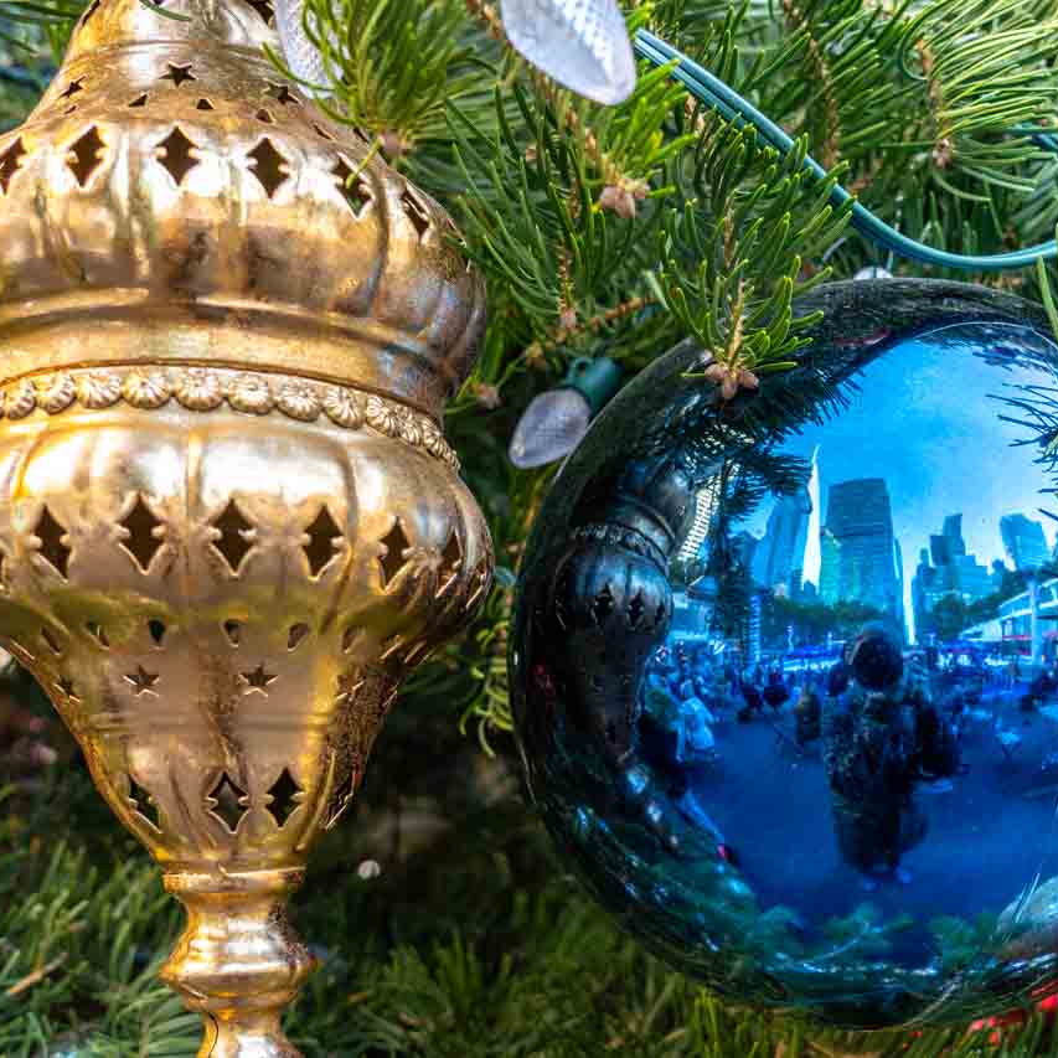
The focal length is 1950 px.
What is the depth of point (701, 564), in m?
0.26
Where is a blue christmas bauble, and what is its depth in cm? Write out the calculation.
Position in the image: (862, 667)
Endpoints: (697, 350), (1015, 1005)
Apparent span = √((1015 - 697)² + (1005 - 350)²) = 728 px
Physical span ≈ 9.8 cm
Depth = focal length · physical span / apparent span = 1950 · 9.8 / 728 = 26.2 cm
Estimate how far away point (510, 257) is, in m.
0.29
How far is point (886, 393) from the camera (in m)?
0.27
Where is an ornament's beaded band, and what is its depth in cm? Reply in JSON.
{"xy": [208, 400], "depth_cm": 25.8}
